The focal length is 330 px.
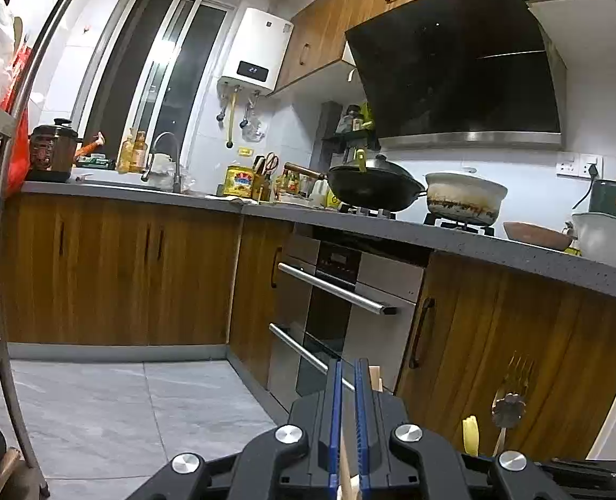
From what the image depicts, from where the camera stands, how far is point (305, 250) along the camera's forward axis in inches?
40.27

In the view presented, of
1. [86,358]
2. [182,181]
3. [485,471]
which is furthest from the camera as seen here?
[182,181]

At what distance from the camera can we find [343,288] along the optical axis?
0.845 metres

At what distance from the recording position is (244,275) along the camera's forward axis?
4.730 feet

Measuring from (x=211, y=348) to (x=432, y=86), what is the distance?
153.3 centimetres

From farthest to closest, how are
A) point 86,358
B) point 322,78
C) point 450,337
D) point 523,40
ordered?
point 322,78 → point 86,358 → point 523,40 → point 450,337

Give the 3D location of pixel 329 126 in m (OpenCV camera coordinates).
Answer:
(0.111, -0.748, 1.886)

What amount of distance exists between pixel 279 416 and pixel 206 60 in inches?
84.76

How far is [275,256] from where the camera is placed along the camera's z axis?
1201mm

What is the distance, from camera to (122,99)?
1.675 metres

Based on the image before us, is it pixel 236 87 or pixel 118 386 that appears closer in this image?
pixel 118 386

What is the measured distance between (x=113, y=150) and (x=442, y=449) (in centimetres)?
216.3

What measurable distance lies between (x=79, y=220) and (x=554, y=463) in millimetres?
1525

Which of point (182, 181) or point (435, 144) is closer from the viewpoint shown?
point (435, 144)

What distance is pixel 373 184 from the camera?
1093 mm

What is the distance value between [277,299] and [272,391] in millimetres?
345

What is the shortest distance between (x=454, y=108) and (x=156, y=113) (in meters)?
1.704

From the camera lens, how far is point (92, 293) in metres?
1.198

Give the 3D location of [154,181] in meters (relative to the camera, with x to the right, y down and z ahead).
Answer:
(-0.861, -0.401, 1.683)

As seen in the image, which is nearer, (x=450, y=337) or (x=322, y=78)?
(x=450, y=337)

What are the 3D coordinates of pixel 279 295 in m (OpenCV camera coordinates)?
(-0.099, 0.158, 1.141)

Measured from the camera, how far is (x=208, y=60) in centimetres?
190.8

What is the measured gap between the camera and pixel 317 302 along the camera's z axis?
94.3 centimetres
